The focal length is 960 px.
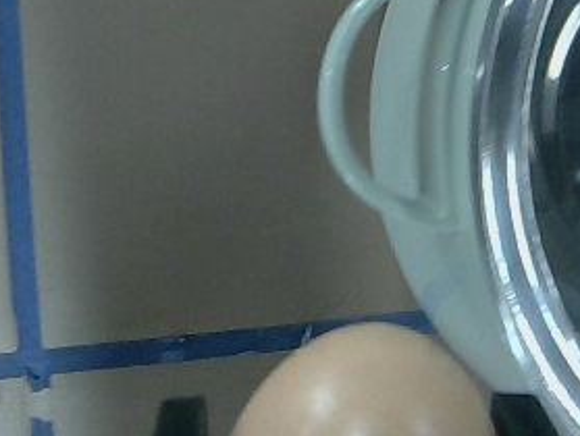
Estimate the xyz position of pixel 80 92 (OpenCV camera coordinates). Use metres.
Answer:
(-0.078, -0.047, 0.355)

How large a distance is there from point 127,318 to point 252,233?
0.187ft

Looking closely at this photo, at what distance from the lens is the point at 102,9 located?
0.351 m

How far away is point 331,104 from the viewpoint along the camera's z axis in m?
0.292

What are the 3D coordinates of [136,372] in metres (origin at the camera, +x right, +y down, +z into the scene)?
(-0.058, 0.058, 0.373)

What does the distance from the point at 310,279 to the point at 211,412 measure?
0.065 m

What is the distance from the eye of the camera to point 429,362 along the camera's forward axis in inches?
5.73

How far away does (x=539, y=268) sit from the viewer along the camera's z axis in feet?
0.796

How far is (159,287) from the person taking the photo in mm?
370

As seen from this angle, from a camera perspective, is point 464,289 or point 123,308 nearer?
point 464,289

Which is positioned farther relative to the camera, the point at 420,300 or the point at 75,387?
the point at 75,387

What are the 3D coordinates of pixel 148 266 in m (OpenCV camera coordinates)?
(-0.054, 0.018, 0.368)

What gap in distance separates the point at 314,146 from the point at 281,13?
0.052 m

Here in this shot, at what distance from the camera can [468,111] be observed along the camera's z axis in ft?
0.786

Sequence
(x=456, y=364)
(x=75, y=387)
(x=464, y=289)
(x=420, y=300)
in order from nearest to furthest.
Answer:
(x=456, y=364), (x=464, y=289), (x=420, y=300), (x=75, y=387)

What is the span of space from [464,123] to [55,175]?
0.176m

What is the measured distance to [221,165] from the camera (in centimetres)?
36.5

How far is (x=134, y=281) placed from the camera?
0.368 metres

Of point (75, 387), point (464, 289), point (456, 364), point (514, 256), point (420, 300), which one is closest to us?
point (456, 364)

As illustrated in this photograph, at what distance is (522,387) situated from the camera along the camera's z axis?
253mm

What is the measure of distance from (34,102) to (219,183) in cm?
7.5

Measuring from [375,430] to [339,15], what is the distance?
0.249 m

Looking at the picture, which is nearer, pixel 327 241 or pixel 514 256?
pixel 514 256
